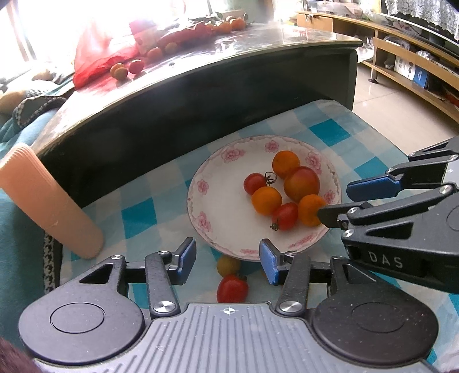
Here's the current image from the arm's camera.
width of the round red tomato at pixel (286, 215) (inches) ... 1.1
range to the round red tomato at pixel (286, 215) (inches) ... 8.7
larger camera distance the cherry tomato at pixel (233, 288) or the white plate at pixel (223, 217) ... white plate
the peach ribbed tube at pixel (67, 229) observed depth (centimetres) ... 21.1
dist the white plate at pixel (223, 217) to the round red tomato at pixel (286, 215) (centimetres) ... 7.6
